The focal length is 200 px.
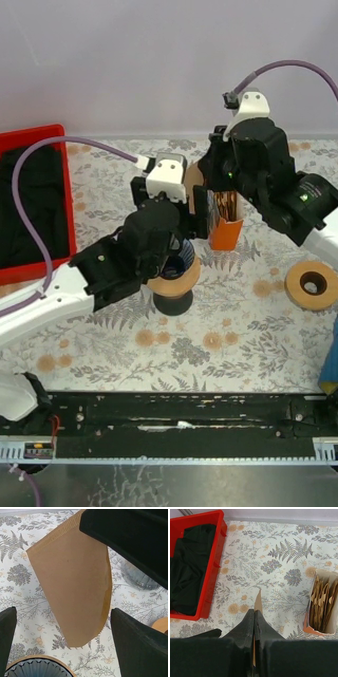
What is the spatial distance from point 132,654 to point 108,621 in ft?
1.208

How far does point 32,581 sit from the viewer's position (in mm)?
476

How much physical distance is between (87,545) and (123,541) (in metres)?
0.037

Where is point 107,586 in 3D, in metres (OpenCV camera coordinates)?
(0.016, -0.005, 0.143)

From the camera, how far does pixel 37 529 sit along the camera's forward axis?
0.557m

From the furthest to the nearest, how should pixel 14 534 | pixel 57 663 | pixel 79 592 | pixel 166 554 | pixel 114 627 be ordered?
pixel 14 534 → pixel 57 663 → pixel 79 592 → pixel 114 627 → pixel 166 554

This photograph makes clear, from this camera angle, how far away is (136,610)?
1.644 feet

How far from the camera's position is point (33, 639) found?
41.3 centimetres

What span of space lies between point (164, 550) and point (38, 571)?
0.137m

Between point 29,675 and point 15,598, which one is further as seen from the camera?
point 15,598

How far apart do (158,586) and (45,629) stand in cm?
31.0

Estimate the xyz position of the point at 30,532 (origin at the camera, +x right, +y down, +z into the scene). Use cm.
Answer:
(-15.2, -17.2, 54.6)

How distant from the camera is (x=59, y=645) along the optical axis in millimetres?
421

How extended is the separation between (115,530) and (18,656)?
35.7 centimetres

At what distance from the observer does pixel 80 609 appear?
0.176 metres

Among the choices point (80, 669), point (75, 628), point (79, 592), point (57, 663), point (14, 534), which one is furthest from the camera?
point (14, 534)

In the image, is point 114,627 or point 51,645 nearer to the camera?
point 114,627

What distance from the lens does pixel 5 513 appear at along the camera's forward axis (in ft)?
1.839

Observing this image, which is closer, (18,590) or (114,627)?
(114,627)

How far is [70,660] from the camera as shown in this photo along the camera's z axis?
1.351ft

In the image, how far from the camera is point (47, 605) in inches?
17.95

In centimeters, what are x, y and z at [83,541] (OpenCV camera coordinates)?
(-0.1, -3.6, 14.1)

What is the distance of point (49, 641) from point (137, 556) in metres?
0.355
